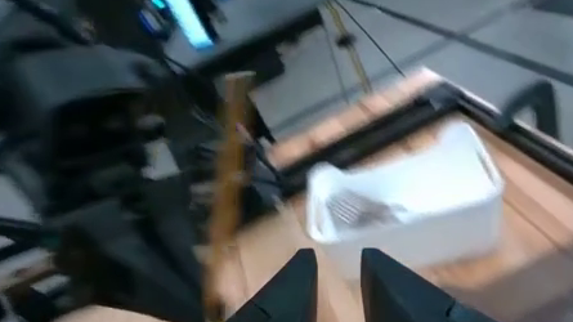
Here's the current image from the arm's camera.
### Tell me whether the white bin at (443, 182) is left or right of the end effector.
Right, I think.

### What's the distance from my viewpoint to the white bin at (443, 182)?
That's 50.7 cm.

